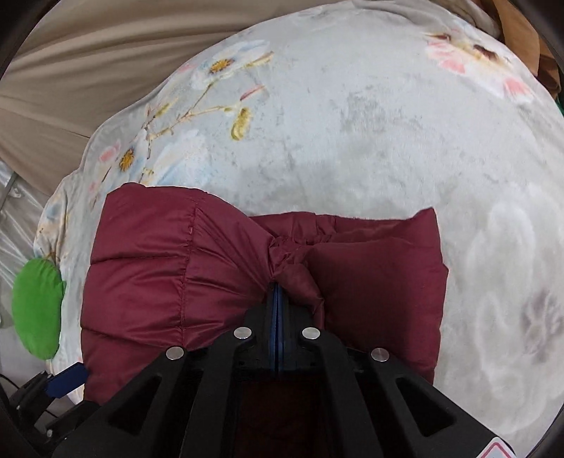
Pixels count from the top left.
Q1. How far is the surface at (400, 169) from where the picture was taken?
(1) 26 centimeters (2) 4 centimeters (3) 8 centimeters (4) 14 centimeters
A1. 4

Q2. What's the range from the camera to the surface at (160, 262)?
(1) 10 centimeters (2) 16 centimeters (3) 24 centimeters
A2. 1

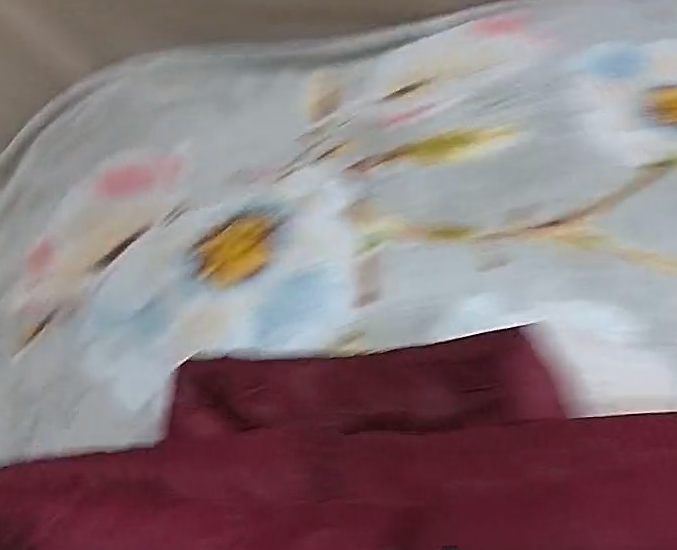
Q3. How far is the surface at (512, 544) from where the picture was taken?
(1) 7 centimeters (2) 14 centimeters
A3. 2

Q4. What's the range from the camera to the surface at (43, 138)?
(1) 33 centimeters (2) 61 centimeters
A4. 2

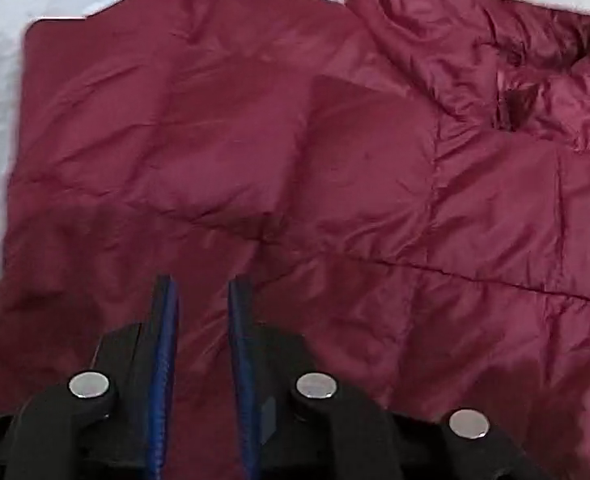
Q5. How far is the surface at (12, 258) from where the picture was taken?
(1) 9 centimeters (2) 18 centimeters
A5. 2

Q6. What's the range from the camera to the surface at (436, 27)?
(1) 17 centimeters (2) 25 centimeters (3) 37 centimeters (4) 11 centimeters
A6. 2

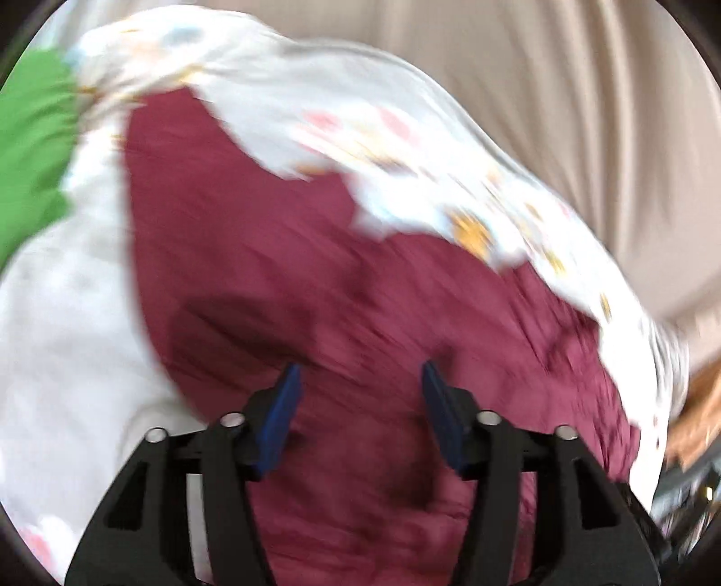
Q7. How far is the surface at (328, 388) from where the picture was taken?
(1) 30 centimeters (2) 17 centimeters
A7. 2

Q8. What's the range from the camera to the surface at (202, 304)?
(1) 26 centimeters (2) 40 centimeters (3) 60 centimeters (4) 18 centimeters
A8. 4

